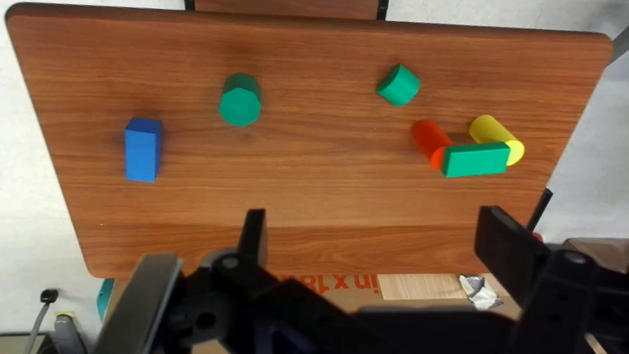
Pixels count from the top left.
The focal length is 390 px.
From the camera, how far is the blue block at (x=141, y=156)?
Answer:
~39.0 cm
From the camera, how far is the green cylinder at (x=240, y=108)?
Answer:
~36.5 cm
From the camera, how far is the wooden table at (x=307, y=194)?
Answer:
~48.1 cm
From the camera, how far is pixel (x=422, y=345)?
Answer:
~8.5 cm
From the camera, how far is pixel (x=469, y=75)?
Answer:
~41.9 cm
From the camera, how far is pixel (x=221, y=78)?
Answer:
~38.8 cm
